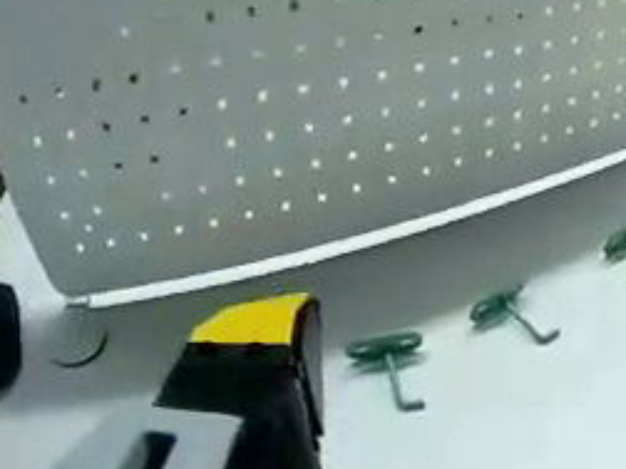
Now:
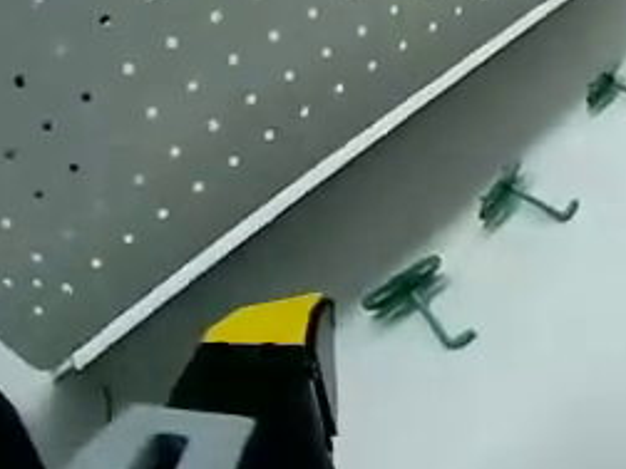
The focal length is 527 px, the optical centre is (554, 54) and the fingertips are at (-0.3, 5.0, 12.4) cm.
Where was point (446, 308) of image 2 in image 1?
[413, 379]
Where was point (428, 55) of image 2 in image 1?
[479, 176]
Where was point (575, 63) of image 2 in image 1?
[609, 215]
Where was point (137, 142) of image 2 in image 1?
[212, 161]
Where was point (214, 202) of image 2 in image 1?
[258, 232]
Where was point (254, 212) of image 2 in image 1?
[285, 254]
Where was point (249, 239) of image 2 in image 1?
[271, 273]
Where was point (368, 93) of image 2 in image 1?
[416, 191]
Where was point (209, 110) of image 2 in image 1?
[278, 159]
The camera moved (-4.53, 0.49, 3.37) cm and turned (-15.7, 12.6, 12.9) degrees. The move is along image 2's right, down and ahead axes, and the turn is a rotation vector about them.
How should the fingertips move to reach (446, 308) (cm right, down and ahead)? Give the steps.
Match in image 1: (413, 379)
Lens distortion: large, but it has little effect on this depth
With the camera's turn undone = (413, 379) rotated by (15.7, -12.6, -12.9) degrees = (366, 253)
Parallax in x = 366 - 446 = -80 px
Pixels from centre = 366 - 554 = -188 px
Depth = (focal length × move right - pixels from centre × move ahead) / parallax = (527 × (-4.53) - (-188) × 3.37) / (-80) = (-2387.31 - (-633.56)) / (-80) = -1753.75 / (-80) = 21.9 cm
Right of the camera ≈ -5.0 cm
Down from the camera ≈ 11.6 cm
From the fingertips = (right, down, depth) - fingertips = (-5.0, 11.6, 21.9) - (-0.3, 5.0, 12.4) = (-4.7, 6.6, 9.5) cm
Is that point where the fingertips would close? no
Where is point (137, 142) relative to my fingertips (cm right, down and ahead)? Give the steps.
Match in image 1: (212, 161)
Lens distortion: too large to triangulate
Depth ≈ 19.2 cm
Right of the camera ≈ -20.0 cm
Down from the camera ≈ 4.2 cm
From the fingertips = (right, down, depth) - fingertips = (-20.0, 4.2, 19.2) - (-0.3, 5.0, 12.4) = (-19.7, -0.8, 6.8) cm
Is that point where the fingertips would close? no
